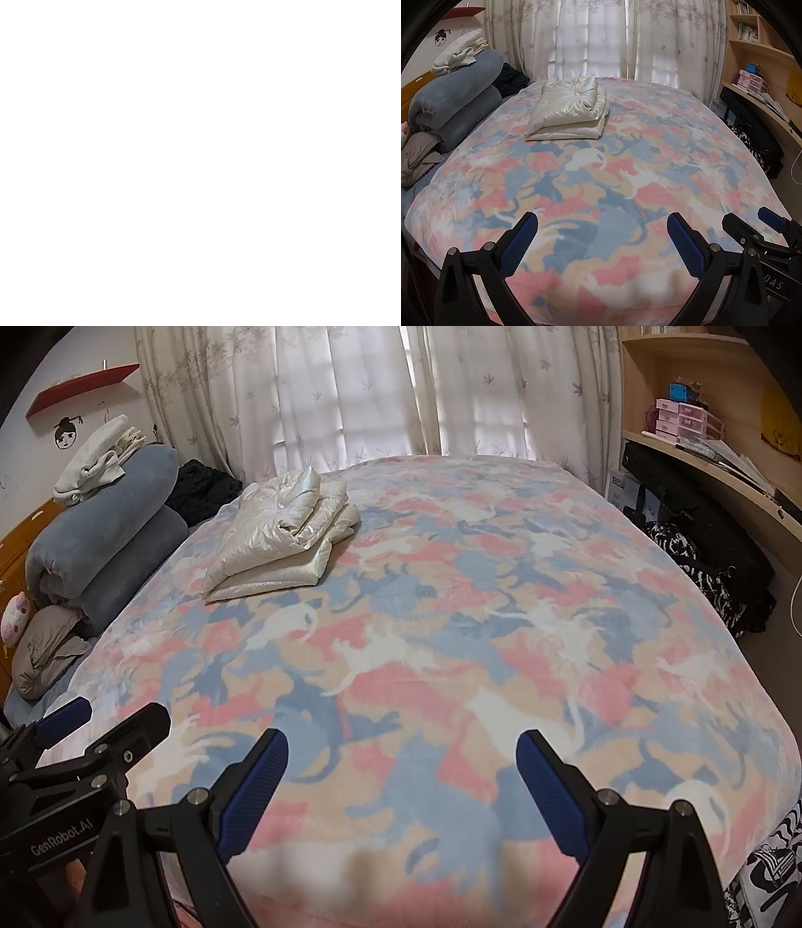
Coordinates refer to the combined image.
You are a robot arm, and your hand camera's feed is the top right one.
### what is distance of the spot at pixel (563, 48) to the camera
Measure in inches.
Approximately 42.8 inches.

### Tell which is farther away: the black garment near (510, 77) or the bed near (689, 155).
The black garment lies farther out.

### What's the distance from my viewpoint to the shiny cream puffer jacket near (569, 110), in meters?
Its depth is about 0.456 meters.

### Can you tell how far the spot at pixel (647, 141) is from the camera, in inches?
Close to 20.4 inches.

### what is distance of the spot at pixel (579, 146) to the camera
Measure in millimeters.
The depth is 491 millimeters.

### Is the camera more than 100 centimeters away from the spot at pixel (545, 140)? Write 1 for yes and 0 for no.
0

